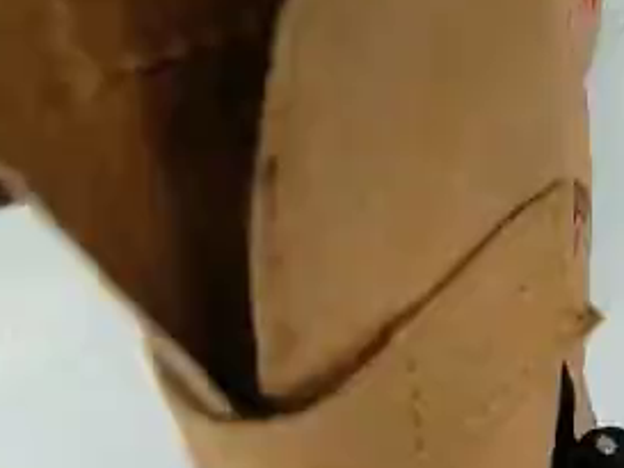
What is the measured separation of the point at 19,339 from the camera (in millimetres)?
619

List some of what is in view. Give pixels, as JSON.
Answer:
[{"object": "open bag", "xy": [419, 135]}]

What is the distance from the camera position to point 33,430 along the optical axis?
664mm

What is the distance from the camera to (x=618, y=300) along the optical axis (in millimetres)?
426

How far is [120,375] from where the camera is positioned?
23.81 inches

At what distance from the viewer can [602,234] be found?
410 millimetres
